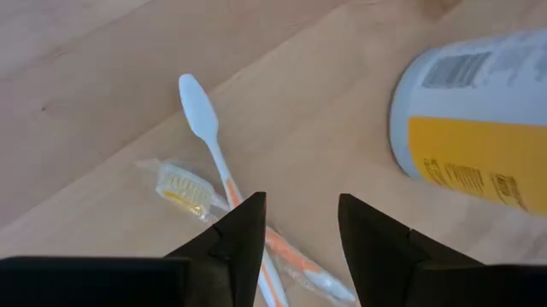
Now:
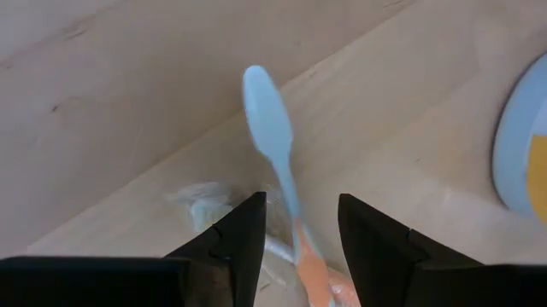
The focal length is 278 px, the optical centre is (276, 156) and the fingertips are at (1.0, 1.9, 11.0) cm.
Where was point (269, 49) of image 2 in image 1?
[201, 61]
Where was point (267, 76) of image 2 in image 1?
[196, 81]
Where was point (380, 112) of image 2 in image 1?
[293, 105]
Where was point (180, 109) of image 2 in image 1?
[137, 106]
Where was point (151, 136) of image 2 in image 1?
[116, 127]
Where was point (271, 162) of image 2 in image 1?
[205, 142]
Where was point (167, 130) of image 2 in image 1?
[128, 121]
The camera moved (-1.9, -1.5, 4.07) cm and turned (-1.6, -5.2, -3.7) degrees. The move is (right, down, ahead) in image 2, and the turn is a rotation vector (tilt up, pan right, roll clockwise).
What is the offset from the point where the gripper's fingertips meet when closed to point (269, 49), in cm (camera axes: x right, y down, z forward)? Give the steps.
Same point in image 1: (201, 61)
Lens distortion: small
Corrected for the turn = (201, 61) rotated by (1.6, 5.2, 3.7) degrees = (233, 50)
Shift in x = 233 - 269 = -36 px
Pixels from centre = 233 - 276 = -43 px
Depth = (focal length * move right - pixels from centre * move ahead) / shift = (278 * (-1.9) - (-43) * 4.07) / (-36) = (-528.2 - (-175.01)) / (-36) = -353.19 / (-36) = 9.8 cm
Right of the camera = (x - centre x) * depth / focal length = (269 - 276) * 9.8 / 278 = -0.2 cm
Down from the camera = (y - centre y) * depth / focal length = (49 - 156) * 9.8 / 278 = -3.8 cm
From the fingertips = (right, down, depth) - fingertips = (-0.2, -3.8, 9.8) - (1.0, 1.9, 11.0) = (-1.2, -5.7, -1.2) cm
Is that point where the fingertips would close? no
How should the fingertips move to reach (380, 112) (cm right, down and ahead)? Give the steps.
Same point in image 1: (293, 105)
Lens distortion: small
Corrected for the turn = (293, 105) rotated by (1.6, 5.2, 3.7) degrees = (322, 98)
Shift in x = 322 - 380 = -58 px
Pixels from centre = 322 - 276 = 46 px
Depth = (focal length * move right - pixels from centre * move ahead) / shift = (278 * (-1.9) - 46 * 4.07) / (-58) = (-528.2 - 187.22) / (-58) = -715.42 / (-58) = 12.3 cm
Right of the camera = (x - centre x) * depth / focal length = (380 - 276) * 12.3 / 278 = 4.6 cm
Down from the camera = (y - centre y) * depth / focal length = (112 - 156) * 12.3 / 278 = -1.9 cm
From the fingertips = (right, down, depth) - fingertips = (4.6, -1.9, 12.3) - (1.0, 1.9, 11.0) = (3.6, -3.8, 1.3) cm
Is that point where the fingertips would close? no
